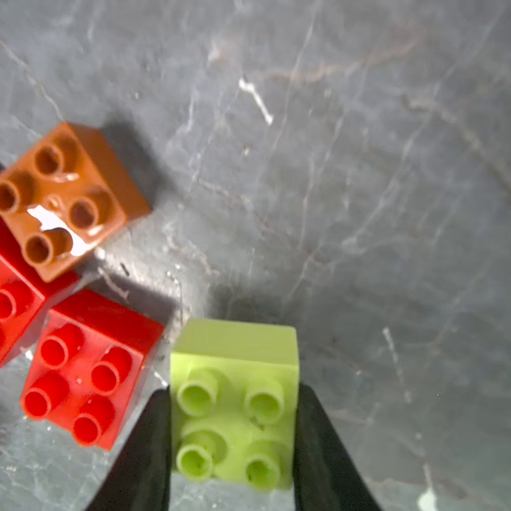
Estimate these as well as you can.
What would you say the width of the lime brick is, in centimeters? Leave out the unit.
2.9

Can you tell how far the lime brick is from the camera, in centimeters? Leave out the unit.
8.5

